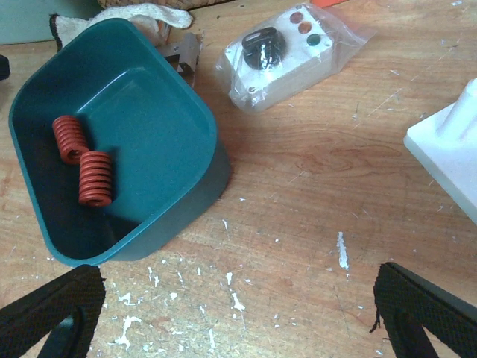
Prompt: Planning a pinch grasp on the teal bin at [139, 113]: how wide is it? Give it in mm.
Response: Approx. 162 millimeters

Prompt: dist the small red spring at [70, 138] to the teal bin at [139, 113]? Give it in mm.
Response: Approx. 78 millimeters

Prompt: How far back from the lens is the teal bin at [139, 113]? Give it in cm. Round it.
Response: Approx. 33 centimeters

